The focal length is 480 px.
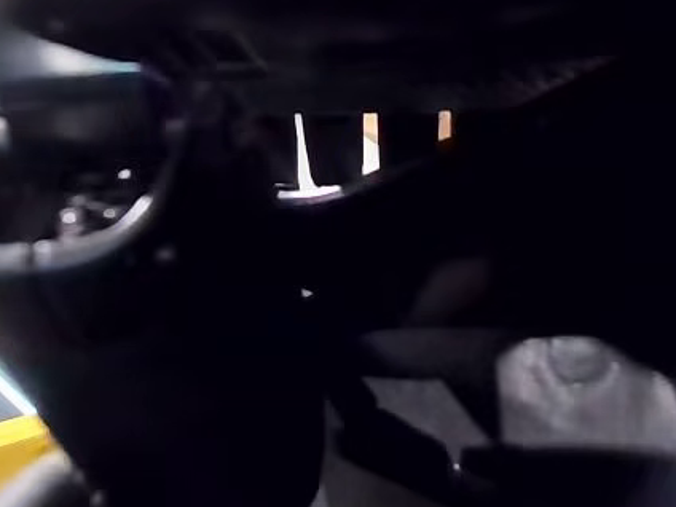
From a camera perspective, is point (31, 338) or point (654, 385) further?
point (654, 385)

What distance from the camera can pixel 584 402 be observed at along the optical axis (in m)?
0.081

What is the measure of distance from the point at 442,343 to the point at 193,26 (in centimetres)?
6.0

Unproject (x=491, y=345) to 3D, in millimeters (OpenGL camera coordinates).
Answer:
(26, -15, -82)

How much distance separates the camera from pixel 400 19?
5.1 cm

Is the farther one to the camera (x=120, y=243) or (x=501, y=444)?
(x=501, y=444)

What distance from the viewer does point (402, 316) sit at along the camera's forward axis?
0.263 feet

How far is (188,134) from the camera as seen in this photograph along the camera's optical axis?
51 mm

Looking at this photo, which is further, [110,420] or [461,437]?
[461,437]

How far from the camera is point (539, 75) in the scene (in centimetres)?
6.1

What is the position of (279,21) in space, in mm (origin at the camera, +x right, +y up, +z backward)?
(-6, 25, -51)

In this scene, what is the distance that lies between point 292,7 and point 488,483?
72 mm

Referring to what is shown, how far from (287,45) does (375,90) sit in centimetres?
1.4

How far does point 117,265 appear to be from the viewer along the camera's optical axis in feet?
0.150

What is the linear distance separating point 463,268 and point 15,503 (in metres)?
0.067

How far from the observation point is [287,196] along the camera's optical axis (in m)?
0.078

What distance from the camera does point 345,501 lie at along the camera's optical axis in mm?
77

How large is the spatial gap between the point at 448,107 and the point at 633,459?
0.061 m

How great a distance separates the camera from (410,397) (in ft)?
0.267

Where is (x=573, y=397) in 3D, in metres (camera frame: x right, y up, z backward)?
(0.038, -0.023, -0.081)

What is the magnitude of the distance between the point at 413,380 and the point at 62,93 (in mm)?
65
